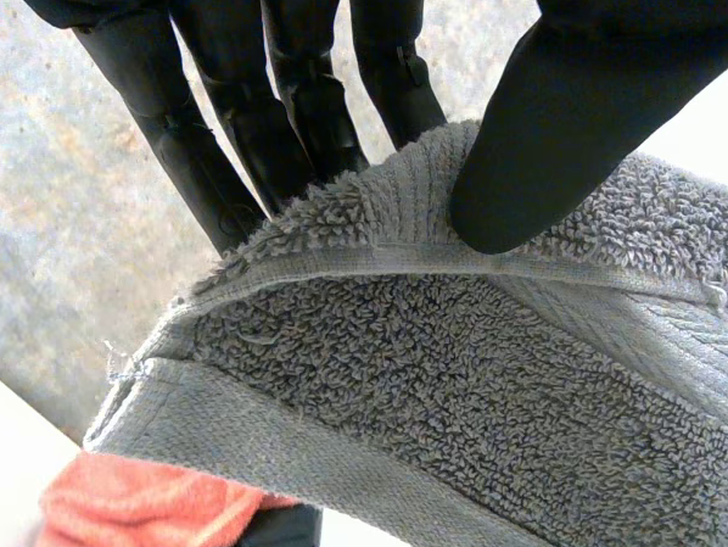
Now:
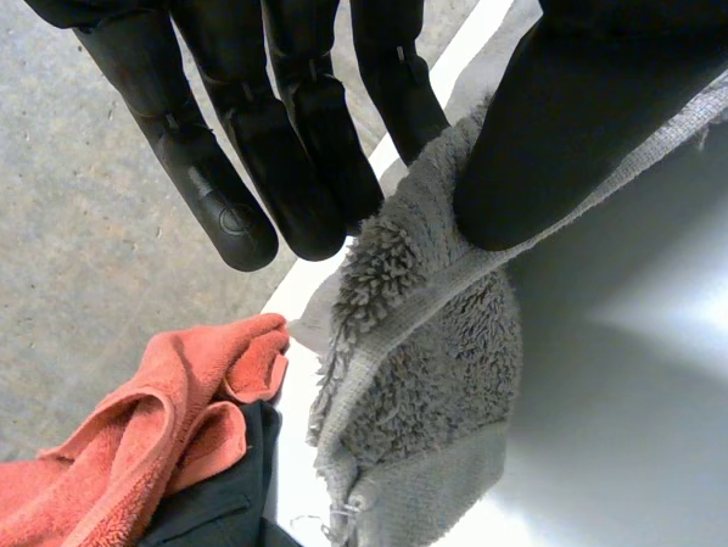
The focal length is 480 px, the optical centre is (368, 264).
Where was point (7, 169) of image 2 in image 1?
[164, 215]
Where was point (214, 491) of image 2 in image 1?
[287, 517]
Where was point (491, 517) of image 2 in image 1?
out of view
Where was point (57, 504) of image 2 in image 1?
[186, 496]
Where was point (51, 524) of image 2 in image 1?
[182, 508]
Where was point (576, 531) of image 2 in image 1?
out of view
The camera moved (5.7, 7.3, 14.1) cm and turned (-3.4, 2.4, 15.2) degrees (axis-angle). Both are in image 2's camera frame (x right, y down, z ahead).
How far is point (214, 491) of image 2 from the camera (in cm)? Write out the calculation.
Match in image 1: (287, 517)
Lens distortion: small
Without the rotation = (287, 517) rotated by (3.4, -2.4, -15.2) degrees = (333, 498)
Shift in x = 333 - 214 = 119 px
Pixels from centre = 333 - 368 = -35 px
Depth = (focal length * move right - pixels from centre * move ahead) / shift = (480 * 5.7 - (-35) * 14.1) / 119 = (2736 - (-493.5)) / 119 = 3229.5 / 119 = 27.1 cm
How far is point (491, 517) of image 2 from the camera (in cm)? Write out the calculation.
Match in image 1: out of view, so can't triangulate
Depth by eye: about 16.2 cm
